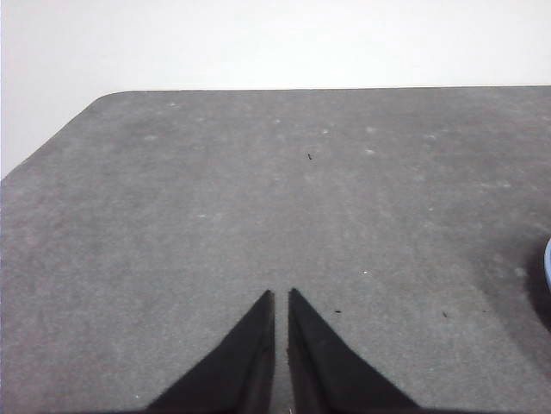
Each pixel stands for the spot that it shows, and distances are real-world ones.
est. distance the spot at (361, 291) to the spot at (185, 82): 555 mm
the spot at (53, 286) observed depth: 295 mm
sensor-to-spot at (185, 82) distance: 704 mm
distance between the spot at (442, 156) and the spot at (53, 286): 427 mm
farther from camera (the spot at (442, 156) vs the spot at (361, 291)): the spot at (442, 156)
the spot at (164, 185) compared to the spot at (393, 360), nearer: the spot at (393, 360)
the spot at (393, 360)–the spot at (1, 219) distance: 366 mm
